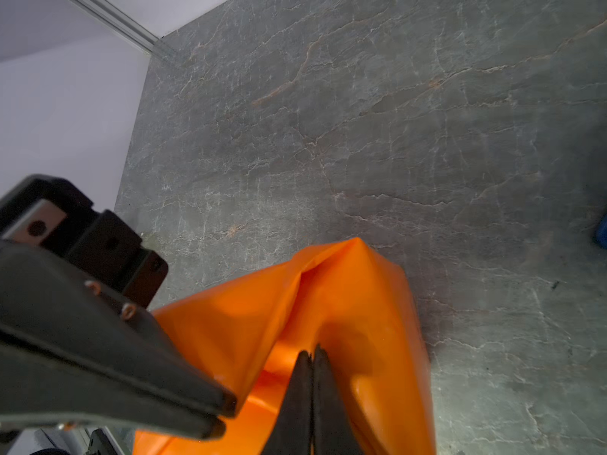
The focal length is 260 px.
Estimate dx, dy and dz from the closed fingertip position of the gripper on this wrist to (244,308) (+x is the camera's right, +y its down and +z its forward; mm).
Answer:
(-26, -17, 10)

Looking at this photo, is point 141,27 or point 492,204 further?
point 141,27

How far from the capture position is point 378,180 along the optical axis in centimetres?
23.3

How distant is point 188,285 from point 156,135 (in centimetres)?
31.3

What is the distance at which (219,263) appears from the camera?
0.348 metres

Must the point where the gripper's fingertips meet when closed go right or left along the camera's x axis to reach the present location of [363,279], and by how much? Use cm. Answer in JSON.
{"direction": "right", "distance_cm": 2.2}

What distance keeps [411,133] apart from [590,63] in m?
0.116

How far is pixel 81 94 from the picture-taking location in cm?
54.5

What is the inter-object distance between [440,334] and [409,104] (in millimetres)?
183

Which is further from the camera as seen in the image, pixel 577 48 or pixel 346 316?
pixel 577 48

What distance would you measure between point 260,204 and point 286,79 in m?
0.155

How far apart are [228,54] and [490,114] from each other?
0.390 m

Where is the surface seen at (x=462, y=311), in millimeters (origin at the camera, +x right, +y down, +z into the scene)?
(115, 57, 183)

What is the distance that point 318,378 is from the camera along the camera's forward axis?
0.077 meters

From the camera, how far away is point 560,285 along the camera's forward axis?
155 mm

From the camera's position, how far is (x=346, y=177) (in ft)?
0.832

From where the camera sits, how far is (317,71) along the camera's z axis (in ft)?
0.967

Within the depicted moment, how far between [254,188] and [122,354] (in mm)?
266

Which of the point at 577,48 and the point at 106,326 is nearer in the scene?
the point at 106,326

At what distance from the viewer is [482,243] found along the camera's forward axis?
0.181 metres

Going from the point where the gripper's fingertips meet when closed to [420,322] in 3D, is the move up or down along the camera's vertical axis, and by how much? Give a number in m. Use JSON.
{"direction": "down", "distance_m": 0.021}

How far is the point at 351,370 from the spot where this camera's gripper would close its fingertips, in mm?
17

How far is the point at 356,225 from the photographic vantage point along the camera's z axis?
240 mm

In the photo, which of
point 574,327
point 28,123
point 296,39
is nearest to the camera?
point 574,327

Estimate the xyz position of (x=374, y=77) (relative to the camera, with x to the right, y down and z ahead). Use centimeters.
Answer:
(7.2, -14.2, 25.0)

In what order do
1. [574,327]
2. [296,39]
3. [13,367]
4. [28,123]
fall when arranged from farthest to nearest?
[28,123] > [296,39] > [574,327] > [13,367]

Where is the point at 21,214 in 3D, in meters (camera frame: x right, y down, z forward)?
(-0.107, -0.005, 0.101)
